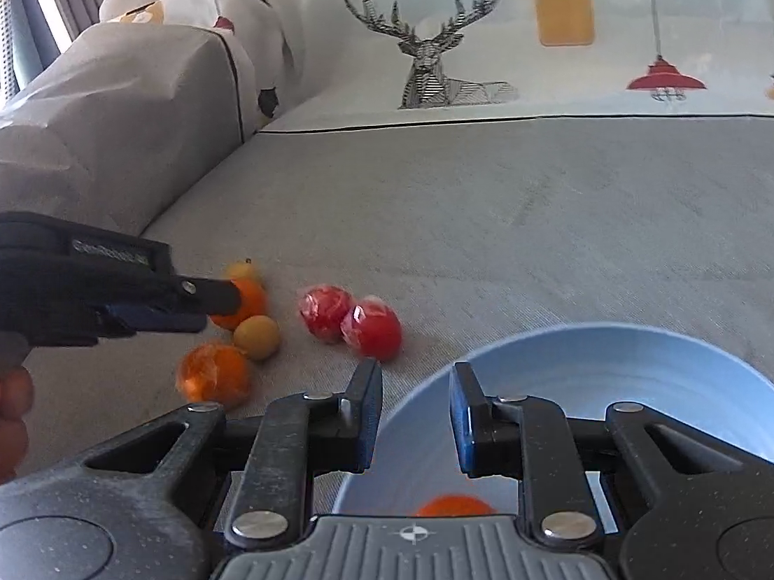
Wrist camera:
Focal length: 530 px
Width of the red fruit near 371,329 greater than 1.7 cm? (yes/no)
yes
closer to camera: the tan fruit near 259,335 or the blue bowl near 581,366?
the blue bowl
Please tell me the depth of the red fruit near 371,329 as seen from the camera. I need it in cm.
27 cm
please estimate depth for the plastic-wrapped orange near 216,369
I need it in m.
0.26 m
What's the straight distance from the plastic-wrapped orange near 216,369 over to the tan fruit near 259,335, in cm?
4 cm
